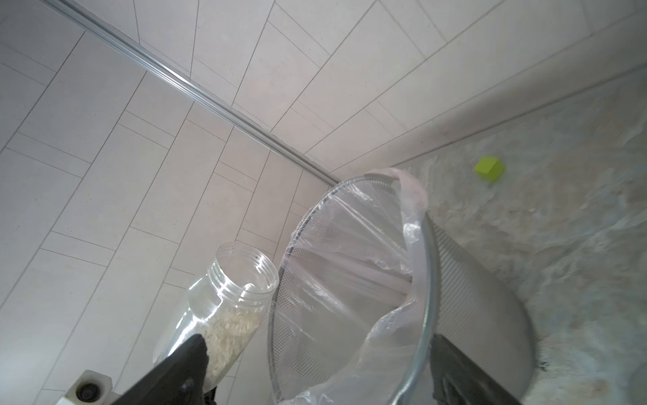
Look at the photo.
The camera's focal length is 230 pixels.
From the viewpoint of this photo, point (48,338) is 47.8 centimetres away.
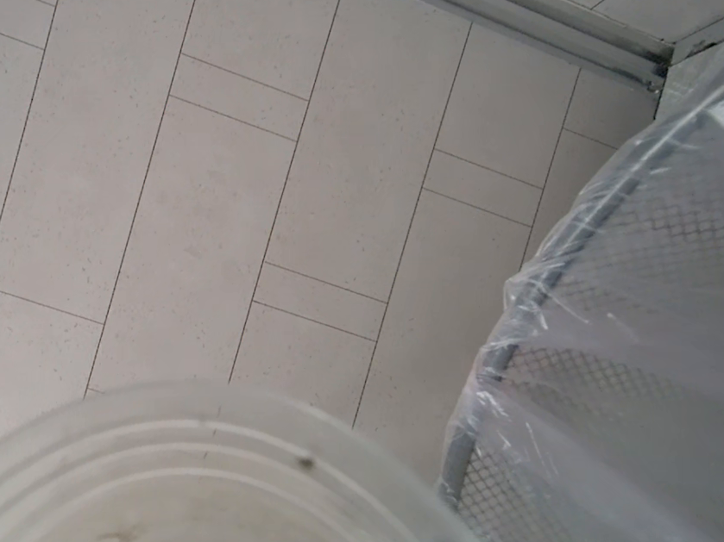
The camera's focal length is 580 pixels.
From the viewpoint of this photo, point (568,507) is 21.9 centimetres away.
